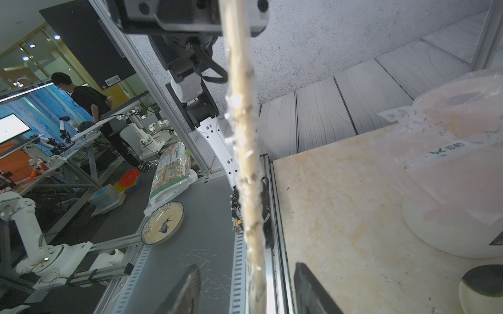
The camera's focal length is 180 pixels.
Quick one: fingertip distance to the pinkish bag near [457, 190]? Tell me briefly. Around 303 millimeters to the pinkish bag near [457, 190].
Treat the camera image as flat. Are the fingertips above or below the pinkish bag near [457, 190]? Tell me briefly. In the camera image, the fingertips are below the pinkish bag near [457, 190].
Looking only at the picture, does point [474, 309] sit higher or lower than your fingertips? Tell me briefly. Point [474, 309] is lower in the picture.
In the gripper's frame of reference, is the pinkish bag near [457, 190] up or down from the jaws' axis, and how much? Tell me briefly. The gripper should go 39 millimeters down.
